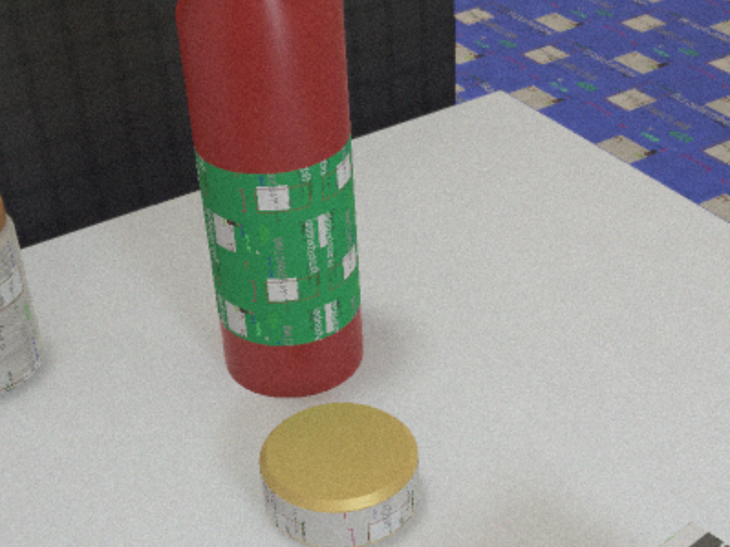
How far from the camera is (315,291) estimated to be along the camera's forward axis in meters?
0.703

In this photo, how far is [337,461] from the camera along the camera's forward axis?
642 millimetres

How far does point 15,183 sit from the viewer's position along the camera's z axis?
3.173 feet

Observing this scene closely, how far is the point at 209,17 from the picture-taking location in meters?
0.617

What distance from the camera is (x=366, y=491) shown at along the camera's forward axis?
0.623 metres

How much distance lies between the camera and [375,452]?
646 millimetres
